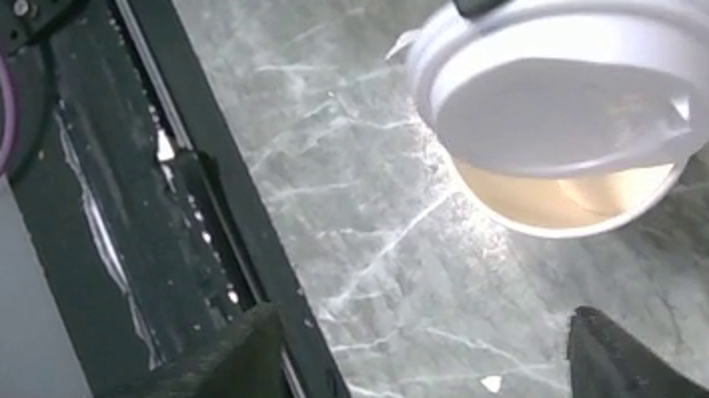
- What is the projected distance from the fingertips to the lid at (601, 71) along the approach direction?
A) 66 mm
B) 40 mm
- A
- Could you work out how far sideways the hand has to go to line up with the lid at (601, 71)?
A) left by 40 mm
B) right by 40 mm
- B
